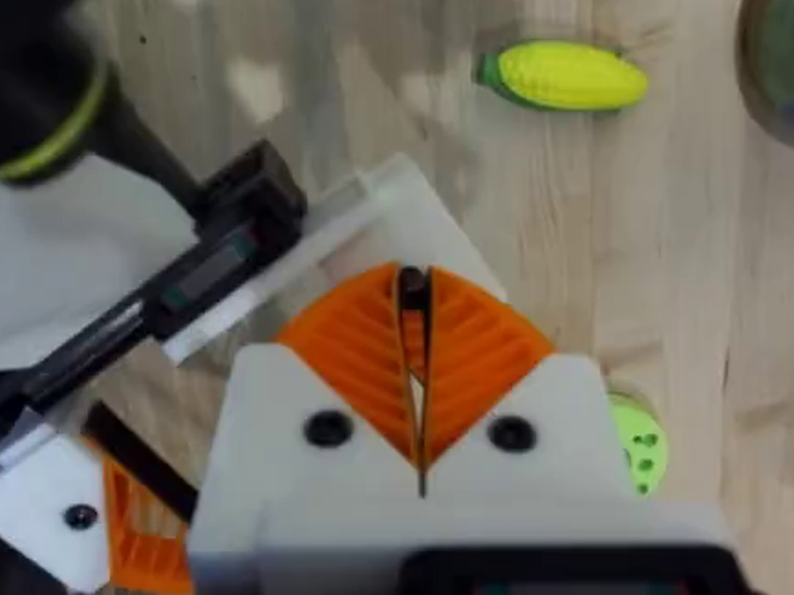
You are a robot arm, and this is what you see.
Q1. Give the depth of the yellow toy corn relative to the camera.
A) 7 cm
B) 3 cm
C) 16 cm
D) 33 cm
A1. D) 33 cm

